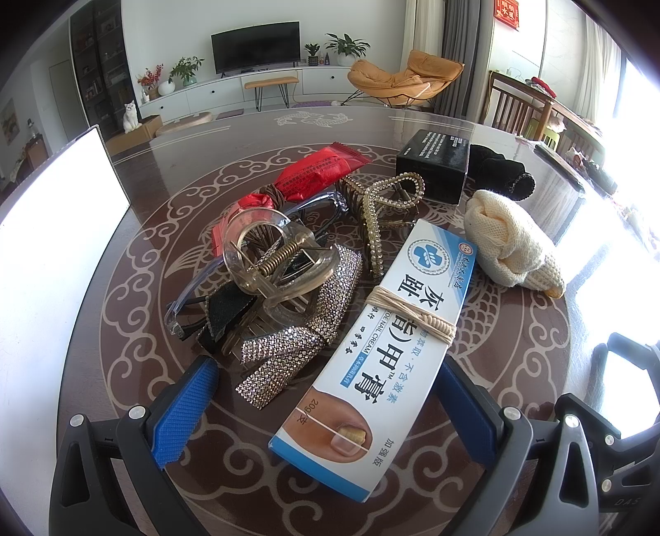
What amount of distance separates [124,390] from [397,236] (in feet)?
0.637

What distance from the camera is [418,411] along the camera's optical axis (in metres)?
0.079

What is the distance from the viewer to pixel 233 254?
0.325 ft

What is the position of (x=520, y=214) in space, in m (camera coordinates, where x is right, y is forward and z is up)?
(0.114, 0.109, 0.041)

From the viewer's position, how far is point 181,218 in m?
0.180

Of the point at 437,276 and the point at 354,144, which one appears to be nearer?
the point at 437,276

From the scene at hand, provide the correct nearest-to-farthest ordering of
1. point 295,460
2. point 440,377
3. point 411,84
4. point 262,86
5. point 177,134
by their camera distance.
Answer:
point 295,460, point 440,377, point 177,134, point 411,84, point 262,86

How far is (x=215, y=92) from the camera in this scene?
70.78 inches

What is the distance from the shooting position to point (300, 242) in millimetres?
100

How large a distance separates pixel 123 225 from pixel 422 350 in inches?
10.32

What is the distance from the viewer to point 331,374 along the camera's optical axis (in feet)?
0.292

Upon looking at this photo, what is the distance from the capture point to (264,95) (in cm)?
190.6

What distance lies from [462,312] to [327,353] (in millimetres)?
80

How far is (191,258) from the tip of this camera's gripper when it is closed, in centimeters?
10.6

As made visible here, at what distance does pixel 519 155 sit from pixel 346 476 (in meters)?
0.514

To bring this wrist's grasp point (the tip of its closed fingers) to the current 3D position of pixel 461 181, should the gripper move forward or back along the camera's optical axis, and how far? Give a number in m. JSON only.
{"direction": "forward", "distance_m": 0.028}

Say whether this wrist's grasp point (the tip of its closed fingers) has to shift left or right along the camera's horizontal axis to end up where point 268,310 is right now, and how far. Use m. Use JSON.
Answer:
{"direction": "left", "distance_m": 0.021}

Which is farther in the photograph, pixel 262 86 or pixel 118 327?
pixel 262 86

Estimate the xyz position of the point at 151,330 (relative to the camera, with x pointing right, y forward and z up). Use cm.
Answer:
(-10.0, 12.2, -2.6)

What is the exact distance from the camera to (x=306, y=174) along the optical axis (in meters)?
0.150

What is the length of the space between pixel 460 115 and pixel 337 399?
262.3cm

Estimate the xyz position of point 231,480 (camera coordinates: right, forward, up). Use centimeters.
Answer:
(-4.0, 8.0, -8.3)

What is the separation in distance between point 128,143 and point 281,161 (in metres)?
2.754

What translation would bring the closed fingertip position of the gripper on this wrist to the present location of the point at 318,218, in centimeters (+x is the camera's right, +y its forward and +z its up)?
(-0.3, 4.2, 8.2)

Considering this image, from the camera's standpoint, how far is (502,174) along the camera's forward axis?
16.9 cm

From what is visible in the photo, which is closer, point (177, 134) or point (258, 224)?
point (258, 224)

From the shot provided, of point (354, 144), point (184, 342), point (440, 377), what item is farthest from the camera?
point (354, 144)
